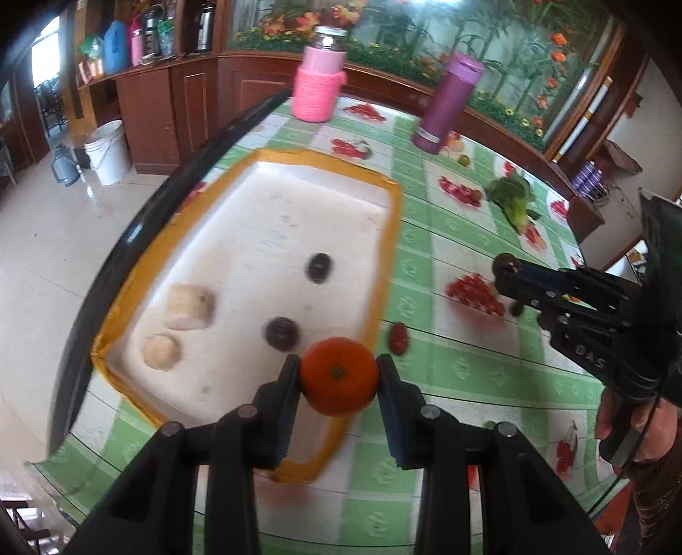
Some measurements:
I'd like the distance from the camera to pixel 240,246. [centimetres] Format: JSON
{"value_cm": 23.9}
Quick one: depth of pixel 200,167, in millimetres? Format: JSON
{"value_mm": 273}
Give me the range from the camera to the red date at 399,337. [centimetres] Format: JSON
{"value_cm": 21.7}
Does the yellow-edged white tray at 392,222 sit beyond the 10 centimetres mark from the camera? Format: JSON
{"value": true}
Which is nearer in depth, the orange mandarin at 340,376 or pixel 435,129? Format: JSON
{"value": "orange mandarin at 340,376"}
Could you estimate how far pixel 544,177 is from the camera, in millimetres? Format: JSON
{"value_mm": 1026}
